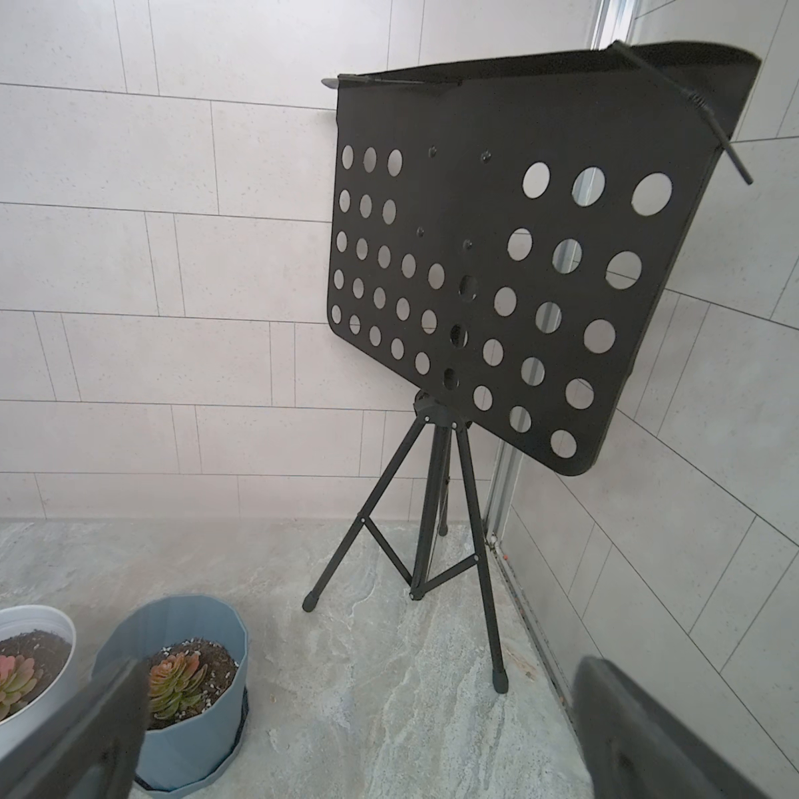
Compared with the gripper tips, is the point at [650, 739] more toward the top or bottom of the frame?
bottom
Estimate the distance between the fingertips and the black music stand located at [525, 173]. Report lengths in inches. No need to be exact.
~15 inches
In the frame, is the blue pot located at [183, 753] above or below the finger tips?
below
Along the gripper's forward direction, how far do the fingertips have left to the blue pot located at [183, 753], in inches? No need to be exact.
~7 inches
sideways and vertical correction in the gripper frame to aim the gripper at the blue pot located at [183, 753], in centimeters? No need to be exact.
left 16 centimeters, down 33 centimeters
